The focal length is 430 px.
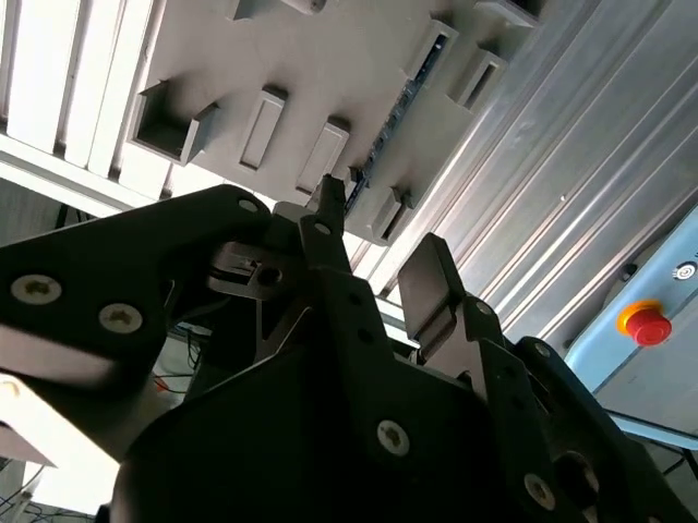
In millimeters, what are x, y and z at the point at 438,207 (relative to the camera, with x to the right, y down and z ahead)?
(72, -40, 341)

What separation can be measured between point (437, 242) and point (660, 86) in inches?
10.03

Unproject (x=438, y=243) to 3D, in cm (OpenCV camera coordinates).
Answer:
(3.2, -0.5, 15.4)

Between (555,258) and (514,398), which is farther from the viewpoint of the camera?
(555,258)

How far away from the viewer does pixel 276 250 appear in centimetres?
10.7

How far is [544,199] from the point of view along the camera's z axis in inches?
13.29

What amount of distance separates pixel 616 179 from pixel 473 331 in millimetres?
287

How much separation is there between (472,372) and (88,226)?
8.5cm

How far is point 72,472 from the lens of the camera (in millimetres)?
68

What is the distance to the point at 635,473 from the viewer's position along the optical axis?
3.53 inches

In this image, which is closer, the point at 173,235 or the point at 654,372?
the point at 173,235

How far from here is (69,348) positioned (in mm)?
61

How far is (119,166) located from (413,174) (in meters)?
0.22

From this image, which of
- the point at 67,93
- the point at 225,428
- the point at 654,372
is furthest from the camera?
the point at 654,372

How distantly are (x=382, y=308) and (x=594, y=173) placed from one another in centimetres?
20.4

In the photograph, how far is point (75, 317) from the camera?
0.07 m

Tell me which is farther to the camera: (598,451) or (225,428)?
(598,451)

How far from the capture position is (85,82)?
291 millimetres

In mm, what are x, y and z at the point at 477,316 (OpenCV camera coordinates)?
(37, 17, 122)

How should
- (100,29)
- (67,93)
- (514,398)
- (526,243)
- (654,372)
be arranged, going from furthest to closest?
(654,372), (526,243), (67,93), (100,29), (514,398)

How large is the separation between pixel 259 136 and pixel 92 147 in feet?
0.43

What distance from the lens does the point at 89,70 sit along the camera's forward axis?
0.939ft

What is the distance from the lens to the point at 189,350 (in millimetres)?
1316
